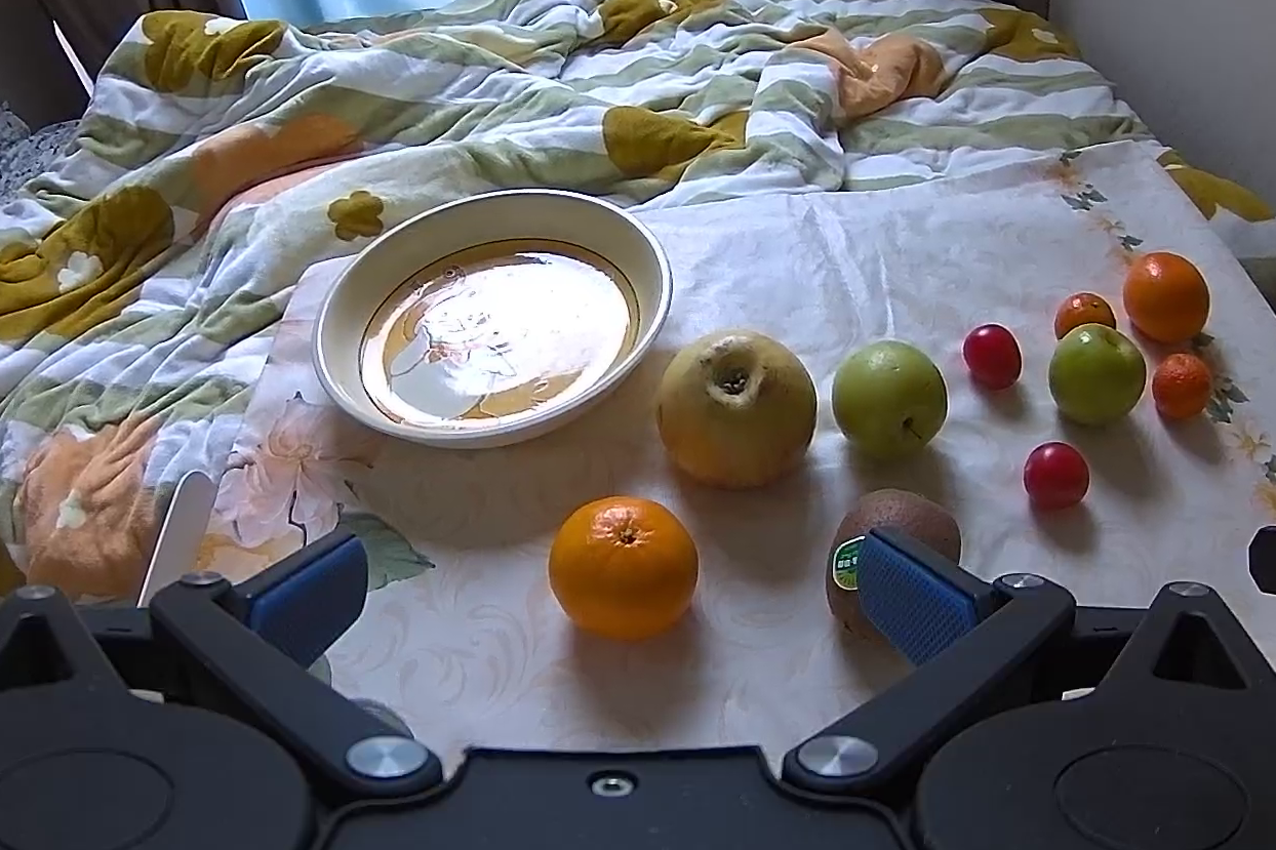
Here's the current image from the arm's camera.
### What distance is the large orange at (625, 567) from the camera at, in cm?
Roughly 27.0 centimetres from the viewpoint.

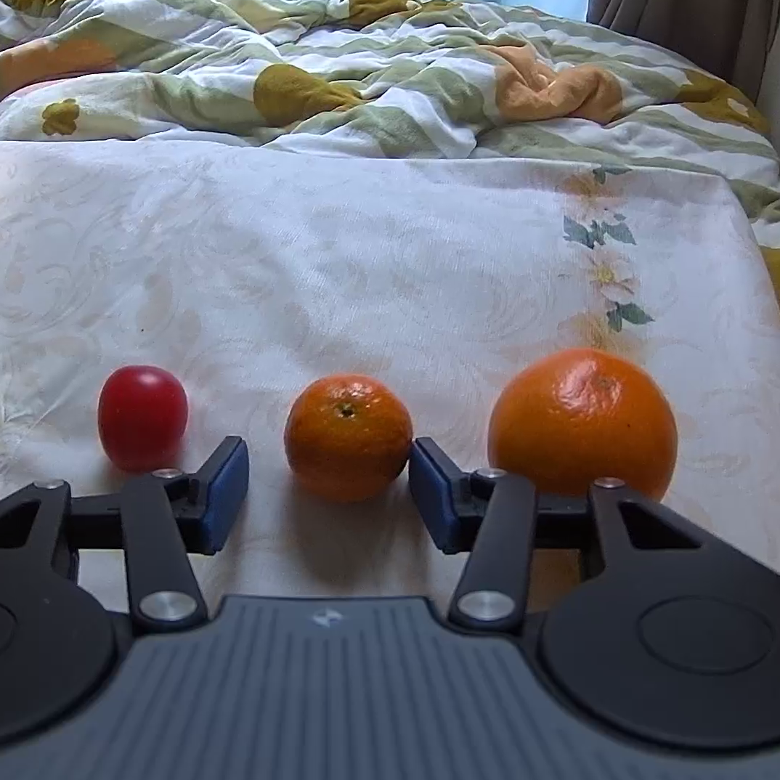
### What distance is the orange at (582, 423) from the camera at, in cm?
Roughly 12.3 centimetres from the viewpoint.

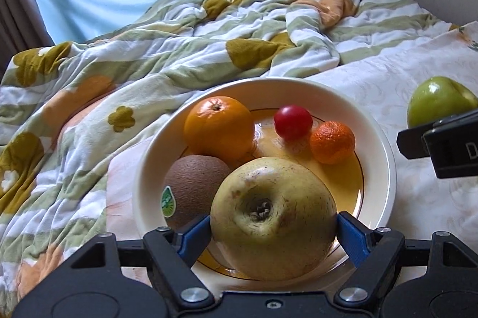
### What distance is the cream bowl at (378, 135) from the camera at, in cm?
Roughly 19.1 centimetres from the viewpoint.

